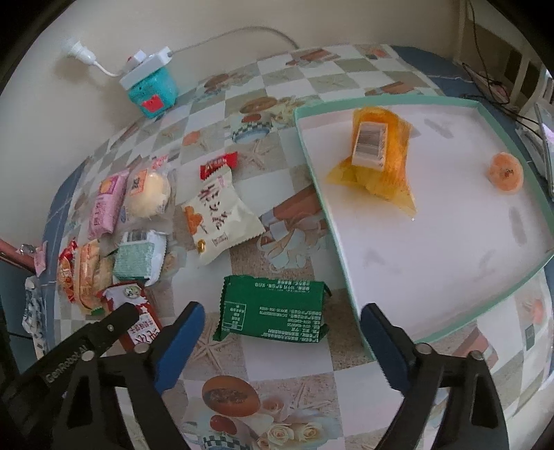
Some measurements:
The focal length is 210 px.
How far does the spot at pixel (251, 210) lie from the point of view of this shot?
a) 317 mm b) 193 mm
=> b) 193 mm
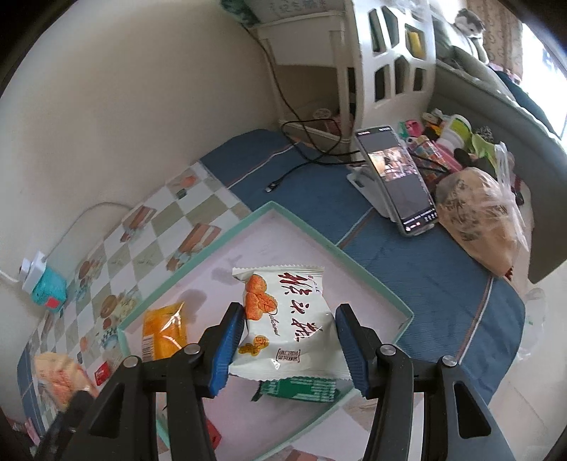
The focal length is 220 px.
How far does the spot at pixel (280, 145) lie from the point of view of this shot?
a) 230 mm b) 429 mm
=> b) 429 mm
